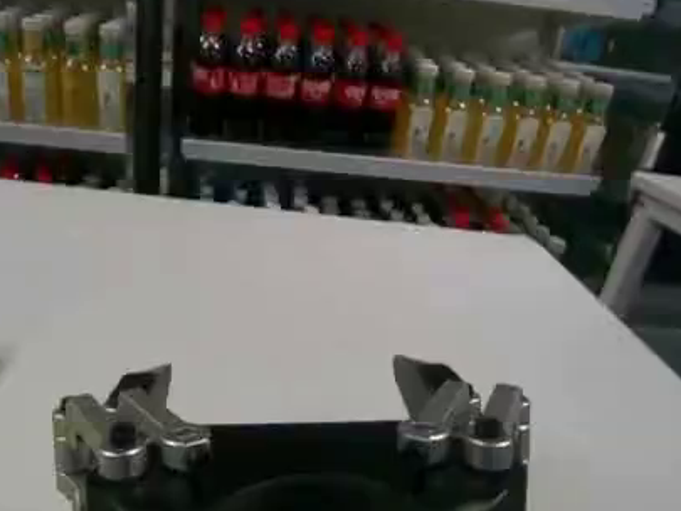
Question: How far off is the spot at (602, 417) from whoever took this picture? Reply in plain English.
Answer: About 15.7 inches.

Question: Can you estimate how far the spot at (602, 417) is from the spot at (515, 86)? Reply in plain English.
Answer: Approximately 36.5 inches.

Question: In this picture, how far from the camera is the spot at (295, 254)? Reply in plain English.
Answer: Close to 21.6 inches.

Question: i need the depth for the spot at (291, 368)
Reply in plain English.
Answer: 15.1 inches or so.

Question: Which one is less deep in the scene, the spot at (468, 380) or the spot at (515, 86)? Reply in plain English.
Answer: The spot at (468, 380) is closer to the camera.

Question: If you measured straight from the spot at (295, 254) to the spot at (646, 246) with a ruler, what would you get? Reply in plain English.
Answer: Estimated: 33.5 inches.

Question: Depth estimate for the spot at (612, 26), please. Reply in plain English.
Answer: The spot at (612, 26) sits about 51.1 inches away.

